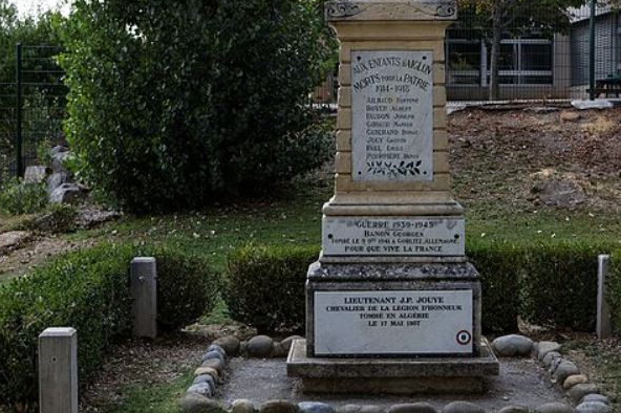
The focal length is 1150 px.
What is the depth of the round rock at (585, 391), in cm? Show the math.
Opposite edges: (569, 398), (595, 385)
Actual span ≈ 19.9 cm
Apparent span = √((595 − 569)² + (398 − 385)²) = 29 px
Depth = focal length × actual span ÷ apparent span = 1150 × 19.9 ÷ 29 = 789.1 cm
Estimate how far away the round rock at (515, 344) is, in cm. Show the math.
Opposite edges: (490, 345), (534, 345)
Actual span ≈ 34.8 cm
Apparent span = 534 − 490 = 44 px
Depth = focal length × actual span ÷ apparent span = 1150 × 34.8 ÷ 44 = 909.5 cm
